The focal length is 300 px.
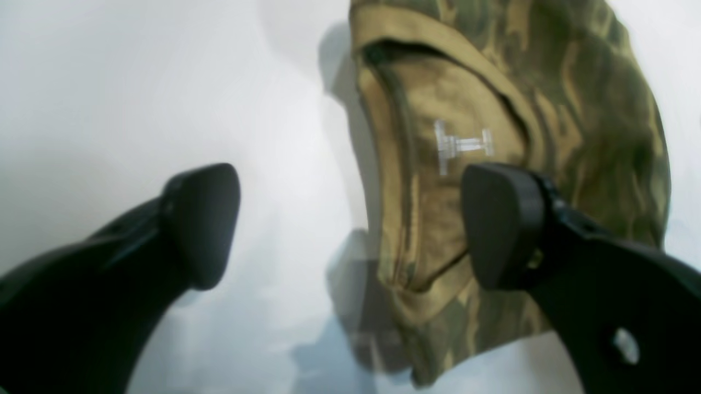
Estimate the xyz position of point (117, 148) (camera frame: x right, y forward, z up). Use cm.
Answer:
(-11.3, 14.0, 2.4)

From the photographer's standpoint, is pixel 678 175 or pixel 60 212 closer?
pixel 60 212

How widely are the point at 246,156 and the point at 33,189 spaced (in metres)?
0.09

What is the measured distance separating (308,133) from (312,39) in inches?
2.21

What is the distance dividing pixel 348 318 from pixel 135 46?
17.7 centimetres

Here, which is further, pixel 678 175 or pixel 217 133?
pixel 678 175

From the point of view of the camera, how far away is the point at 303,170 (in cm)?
16.1

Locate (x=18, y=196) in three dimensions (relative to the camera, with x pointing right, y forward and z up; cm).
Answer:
(-14.8, 12.7, 0.2)

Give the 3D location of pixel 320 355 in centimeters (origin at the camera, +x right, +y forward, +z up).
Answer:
(-1.9, 15.4, -8.1)

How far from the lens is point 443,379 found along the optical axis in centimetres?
17.1

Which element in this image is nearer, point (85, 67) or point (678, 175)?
point (85, 67)

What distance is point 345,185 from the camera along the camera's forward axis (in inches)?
6.54

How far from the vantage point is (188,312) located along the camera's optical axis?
0.14 m

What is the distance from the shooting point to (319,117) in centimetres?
16.7

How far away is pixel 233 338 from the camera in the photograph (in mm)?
143

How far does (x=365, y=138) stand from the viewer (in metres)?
0.17

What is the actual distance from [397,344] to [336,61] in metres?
0.17

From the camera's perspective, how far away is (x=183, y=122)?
0.489 feet

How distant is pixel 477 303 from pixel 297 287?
94 mm

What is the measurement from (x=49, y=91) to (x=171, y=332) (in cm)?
12.5

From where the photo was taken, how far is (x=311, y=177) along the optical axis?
162 mm
